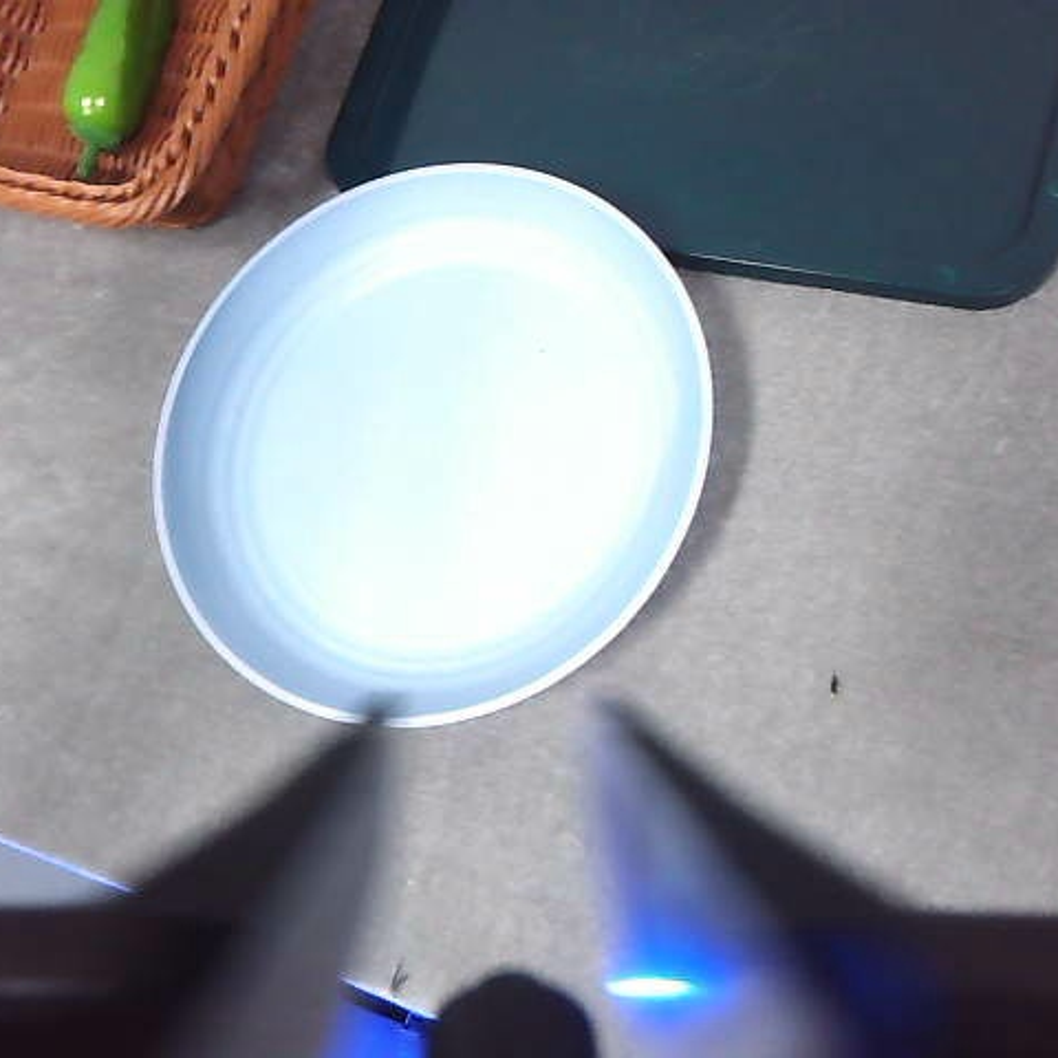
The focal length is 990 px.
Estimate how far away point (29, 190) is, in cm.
35.6
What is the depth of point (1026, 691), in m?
0.286
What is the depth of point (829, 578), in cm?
31.0
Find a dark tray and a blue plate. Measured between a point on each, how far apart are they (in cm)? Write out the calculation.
Dark tray: at (743, 133), depth ≈ 35.2 cm
Blue plate: at (437, 441), depth ≈ 36.0 cm
Difference across the image ≈ 15.3 cm
Depth difference = 36.0 − 35.2 = 0.8 cm
Total distance = √(difference across the image² + depth difference²) = √(15.3² + 0.8²) = 15.3 cm
